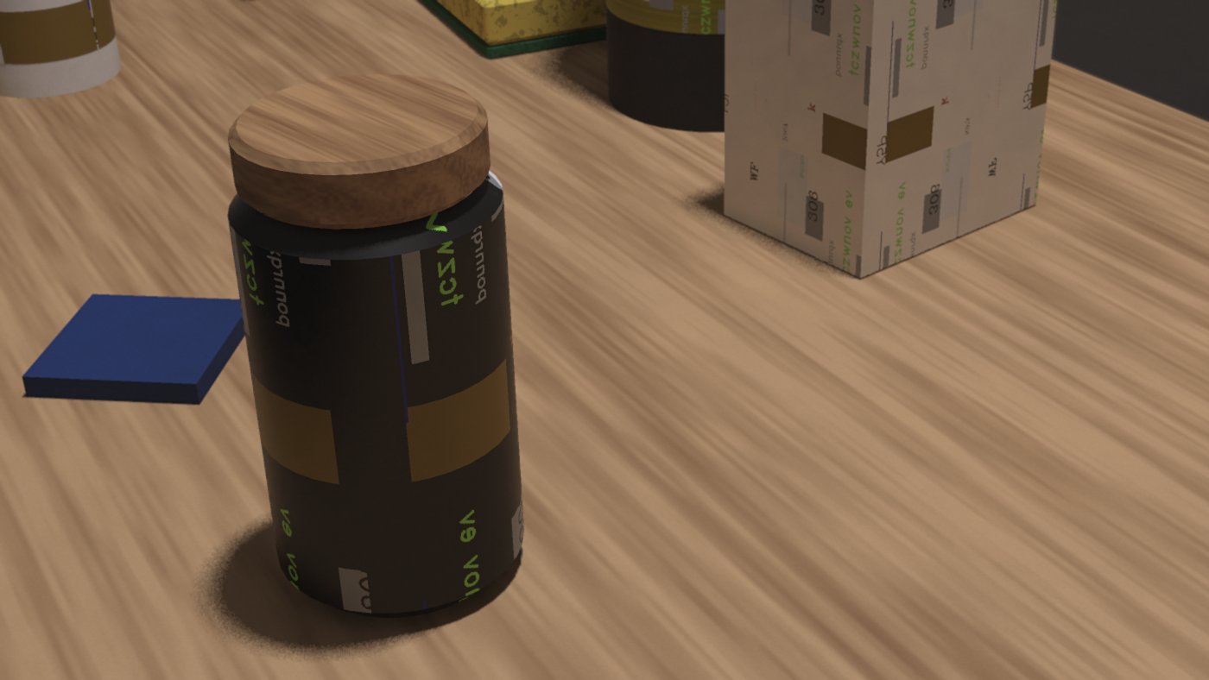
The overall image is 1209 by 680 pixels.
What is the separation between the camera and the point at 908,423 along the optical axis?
1.565ft

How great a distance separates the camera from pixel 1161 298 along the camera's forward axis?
0.54 m

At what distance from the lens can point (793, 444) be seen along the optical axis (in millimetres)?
469

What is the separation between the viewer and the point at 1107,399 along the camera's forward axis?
1.591ft

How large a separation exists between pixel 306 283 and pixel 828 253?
0.806 feet

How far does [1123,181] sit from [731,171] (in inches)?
5.75

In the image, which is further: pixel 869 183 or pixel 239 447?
pixel 869 183

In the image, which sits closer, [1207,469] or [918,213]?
[1207,469]

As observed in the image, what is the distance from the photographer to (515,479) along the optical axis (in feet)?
1.34

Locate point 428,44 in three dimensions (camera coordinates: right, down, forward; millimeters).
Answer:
(-79, -133, 773)

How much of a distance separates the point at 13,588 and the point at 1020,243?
337 mm

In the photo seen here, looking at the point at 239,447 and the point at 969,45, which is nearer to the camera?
the point at 239,447

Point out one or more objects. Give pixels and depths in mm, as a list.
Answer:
- tile (139, 349): 512 mm

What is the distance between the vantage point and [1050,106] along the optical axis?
0.68 m

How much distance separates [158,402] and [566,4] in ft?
1.07

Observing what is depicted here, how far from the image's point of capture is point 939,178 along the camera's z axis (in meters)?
0.56

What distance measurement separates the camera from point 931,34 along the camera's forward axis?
0.53m

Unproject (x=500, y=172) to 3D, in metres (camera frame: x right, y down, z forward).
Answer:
(-0.039, -0.063, 0.641)
